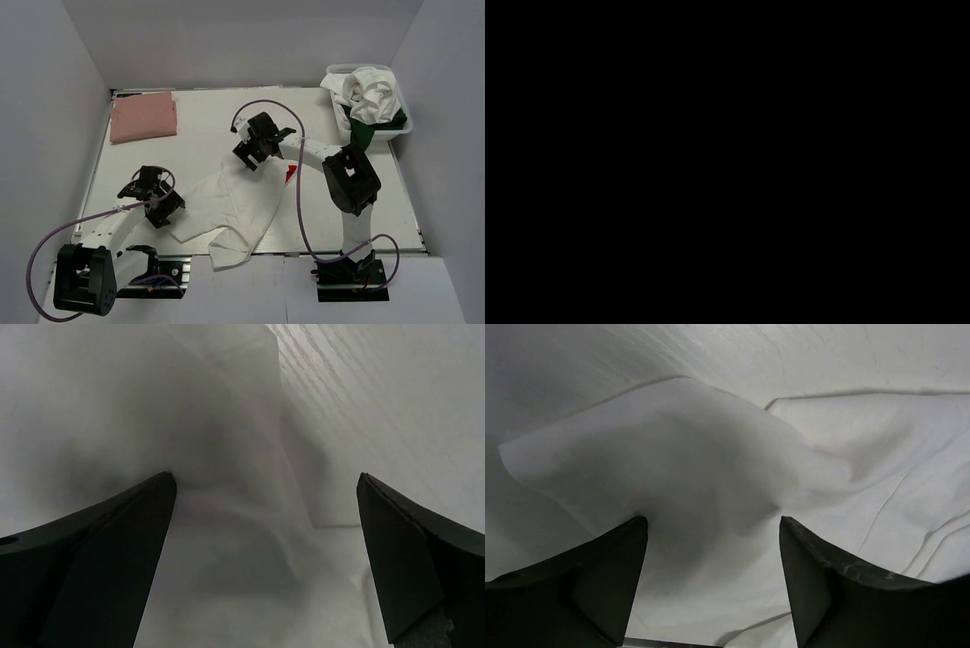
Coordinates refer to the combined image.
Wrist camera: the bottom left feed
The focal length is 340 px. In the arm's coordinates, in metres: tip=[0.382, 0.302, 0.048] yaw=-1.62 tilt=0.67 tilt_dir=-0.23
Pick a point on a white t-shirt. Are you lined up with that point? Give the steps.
White t-shirt: pixel (131, 385)
Spot straight below the gripper: (260, 465)
Error right in the image ≈ -0.058 m
Error up in the image ≈ 0.039 m
Image right, in the arm's axes = (cos(yaw), sin(yaw)) = (cos(-1.62), sin(-1.62)) = (-0.049, -0.999)
Image up, in the arm's axes = (-sin(yaw), cos(yaw)) = (0.999, -0.049)
Move = error right × image right + error up × image up = -0.058 × (-0.049, -0.999) + 0.039 × (0.999, -0.049) = (0.042, 0.056) m
Goal = tip + move = (0.382, 0.302) + (0.042, 0.056) = (0.424, 0.358) m
Length of the move = √(0.042² + 0.056²) = 0.070 m
Lined up (within 0.02 m)? 0.070 ≥ 0.02, so no
